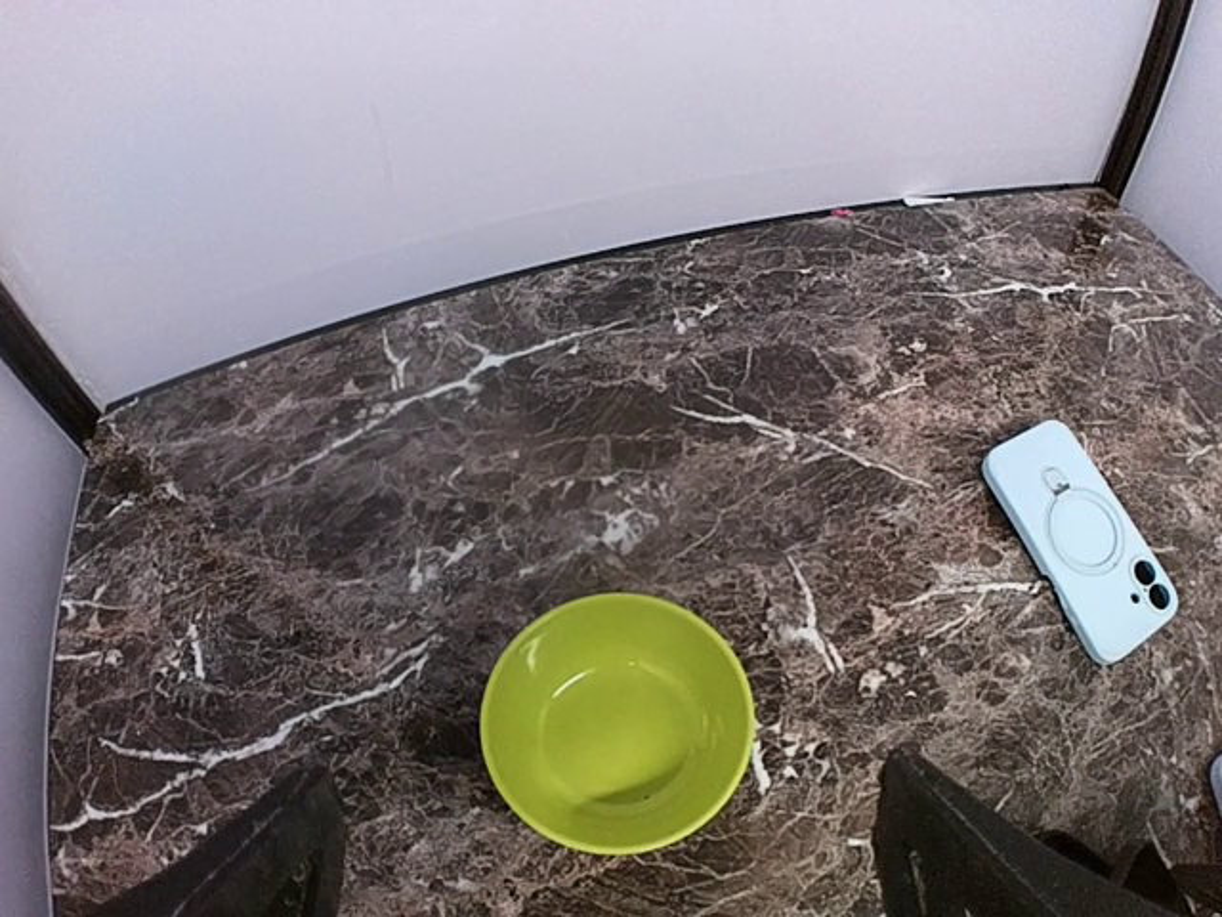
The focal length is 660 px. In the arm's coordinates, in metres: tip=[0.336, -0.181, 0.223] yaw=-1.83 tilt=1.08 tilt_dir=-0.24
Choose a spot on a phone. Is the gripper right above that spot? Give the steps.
Phone: at (1079, 535)
Where the gripper would land: (626, 865)
Gap right in the picture ~ 0.274 m
Gap up in the picture ~ 0.142 m
Picture right, in the arm's axes = (cos(yaw), sin(yaw)) = (cos(-1.83), sin(-1.83)) = (-0.256, -0.967)
Picture up, in the arm's axes = (-sin(yaw), cos(yaw)) = (0.967, -0.256)
Move = gap right * picture right + gap up * picture up = 0.274 * (-0.256, -0.967) + 0.142 * (0.967, -0.256) = (0.067, -0.301) m
Target = tip + move = (0.336, -0.181) + (0.067, -0.301) = (0.403, -0.482) m
Length of the move = sqrt(0.067**2 + (-0.301)**2) = 0.308 m
Lined up (within 0.02 m)? 0.308 >= 0.02, so no
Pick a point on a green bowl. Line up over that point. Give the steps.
Green bowl: at (617, 717)
Where the gripper would land: (626, 865)
Gap right in the picture ~ -0.003 m
Gap up in the picture ~ 0.070 m
Picture right, in the arm's axes = (cos(yaw), sin(yaw)) = (cos(-1.83), sin(-1.83)) = (-0.256, -0.967)
Picture up, in the arm's axes = (-sin(yaw), cos(yaw)) = (0.967, -0.256)
Move = gap right * picture right + gap up * picture up = -0.003 * (-0.256, -0.967) + 0.070 * (0.967, -0.256) = (0.068, -0.015) m
Target = tip + move = (0.336, -0.181) + (0.068, -0.015) = (0.404, -0.196) m
Length of the move = sqrt(0.068**2 + (-0.015)**2) = 0.070 m
Lined up to begin with (within 0.02 m)? 0.070 >= 0.02, so no
